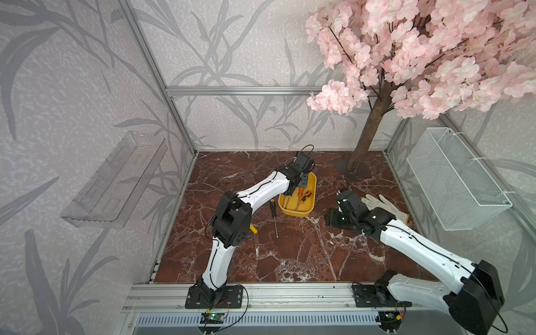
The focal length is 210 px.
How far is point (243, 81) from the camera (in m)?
0.951
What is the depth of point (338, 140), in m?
1.228
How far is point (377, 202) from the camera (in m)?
0.999
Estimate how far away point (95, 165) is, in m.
0.633
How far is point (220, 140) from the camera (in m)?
1.221
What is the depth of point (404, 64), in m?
0.563
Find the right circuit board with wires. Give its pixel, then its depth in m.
(391, 320), 0.726 m
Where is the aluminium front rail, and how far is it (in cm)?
(256, 296), 76.2 cm
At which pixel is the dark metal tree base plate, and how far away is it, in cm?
(365, 172), 112.6 cm
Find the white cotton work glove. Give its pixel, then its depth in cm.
(370, 202), 99.8 cm
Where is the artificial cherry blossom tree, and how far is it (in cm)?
(432, 59), 56.5 cm
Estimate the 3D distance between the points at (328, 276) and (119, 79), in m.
1.052
